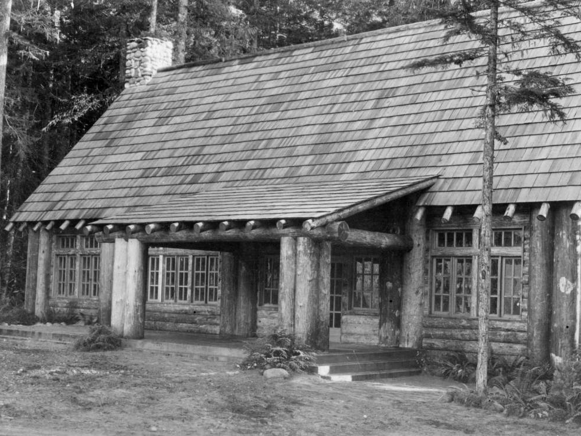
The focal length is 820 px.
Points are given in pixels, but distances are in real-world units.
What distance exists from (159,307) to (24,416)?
10.3 metres

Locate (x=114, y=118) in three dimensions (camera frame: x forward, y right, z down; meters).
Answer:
(22.37, -4.80, -2.72)

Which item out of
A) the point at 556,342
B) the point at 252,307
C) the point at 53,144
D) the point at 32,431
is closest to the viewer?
the point at 32,431

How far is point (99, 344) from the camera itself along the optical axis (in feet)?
48.2

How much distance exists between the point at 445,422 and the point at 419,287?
5325 millimetres

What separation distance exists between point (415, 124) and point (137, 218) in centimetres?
561

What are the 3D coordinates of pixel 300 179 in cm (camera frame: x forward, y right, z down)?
(1609, 20, -76)

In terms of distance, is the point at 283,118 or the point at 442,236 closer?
the point at 442,236

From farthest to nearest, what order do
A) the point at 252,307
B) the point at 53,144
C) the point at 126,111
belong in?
the point at 53,144 > the point at 126,111 > the point at 252,307

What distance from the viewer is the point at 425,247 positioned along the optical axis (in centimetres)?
1466

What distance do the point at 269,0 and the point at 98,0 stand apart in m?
8.21

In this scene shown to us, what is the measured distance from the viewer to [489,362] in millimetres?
13272

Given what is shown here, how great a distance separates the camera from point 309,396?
10513mm

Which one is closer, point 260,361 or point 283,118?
point 260,361

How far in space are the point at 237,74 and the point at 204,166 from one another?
405 cm

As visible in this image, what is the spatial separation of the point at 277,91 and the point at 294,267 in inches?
297

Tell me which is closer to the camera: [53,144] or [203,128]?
[203,128]

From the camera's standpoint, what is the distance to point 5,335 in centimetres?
1793

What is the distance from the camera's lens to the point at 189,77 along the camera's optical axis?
2245 cm

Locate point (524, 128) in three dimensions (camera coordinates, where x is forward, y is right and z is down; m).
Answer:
(14.27, 4.12, -1.57)

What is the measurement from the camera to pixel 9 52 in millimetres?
28283

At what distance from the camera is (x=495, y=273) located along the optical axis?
45.9ft

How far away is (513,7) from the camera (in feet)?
37.3
